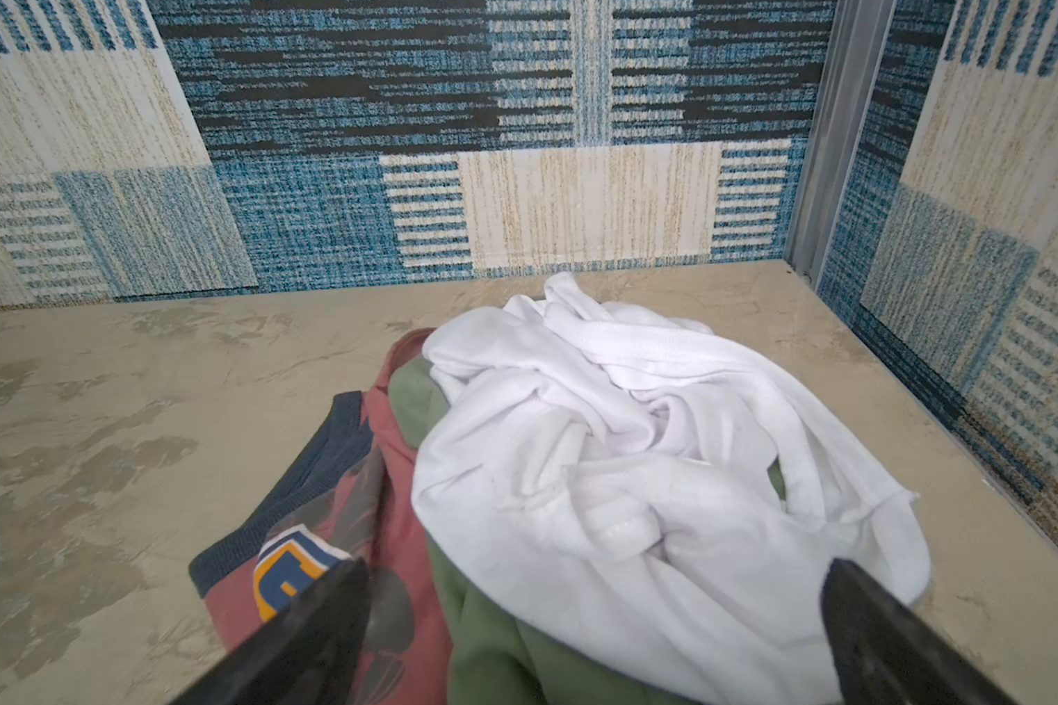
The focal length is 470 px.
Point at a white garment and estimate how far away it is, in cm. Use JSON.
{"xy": [596, 498], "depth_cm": 15.2}
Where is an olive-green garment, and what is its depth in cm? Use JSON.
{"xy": [530, 692], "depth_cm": 13.1}
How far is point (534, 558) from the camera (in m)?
0.146
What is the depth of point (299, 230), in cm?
45.1
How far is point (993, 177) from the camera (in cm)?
31.1
